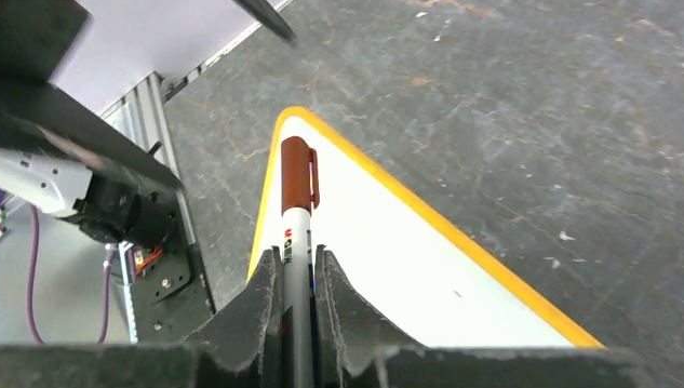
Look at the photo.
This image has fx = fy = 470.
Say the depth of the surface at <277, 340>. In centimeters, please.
About 7.5 centimeters
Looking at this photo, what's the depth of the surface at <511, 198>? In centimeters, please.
About 43.7 centimeters
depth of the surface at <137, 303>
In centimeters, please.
About 58.3 centimeters
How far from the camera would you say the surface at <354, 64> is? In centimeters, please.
About 58.7 centimeters
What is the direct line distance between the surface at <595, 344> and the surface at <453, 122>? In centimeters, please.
About 33.0 centimeters
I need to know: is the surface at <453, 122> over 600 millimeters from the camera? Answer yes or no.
No
